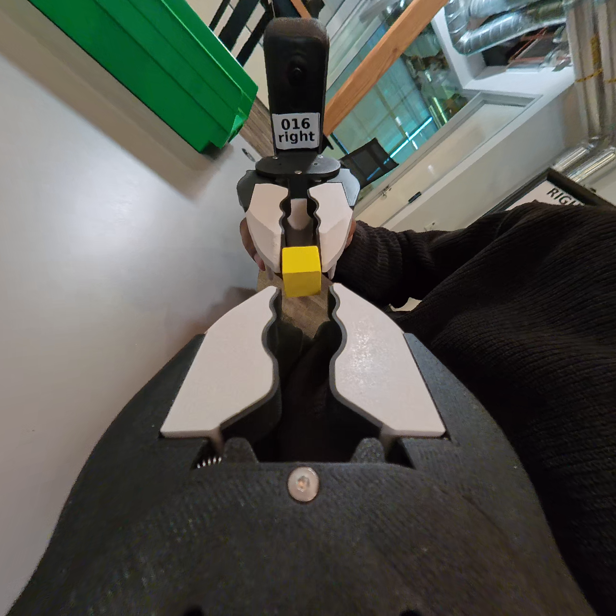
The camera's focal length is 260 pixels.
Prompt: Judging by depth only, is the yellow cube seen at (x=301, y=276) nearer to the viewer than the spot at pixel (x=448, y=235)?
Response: Yes.

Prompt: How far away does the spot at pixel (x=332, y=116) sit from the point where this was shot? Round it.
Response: 2.42 metres.

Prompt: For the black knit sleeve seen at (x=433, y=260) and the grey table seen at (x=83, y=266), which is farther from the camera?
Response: The black knit sleeve.

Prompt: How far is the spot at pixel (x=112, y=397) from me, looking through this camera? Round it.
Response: 0.13 metres.

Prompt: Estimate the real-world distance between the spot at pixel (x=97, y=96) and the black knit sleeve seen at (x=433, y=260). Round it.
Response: 0.45 metres.

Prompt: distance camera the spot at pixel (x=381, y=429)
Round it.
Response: 0.06 metres.

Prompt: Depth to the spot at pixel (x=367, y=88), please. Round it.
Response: 2.29 metres.

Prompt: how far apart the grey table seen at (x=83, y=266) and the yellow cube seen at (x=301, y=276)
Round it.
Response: 0.14 metres.

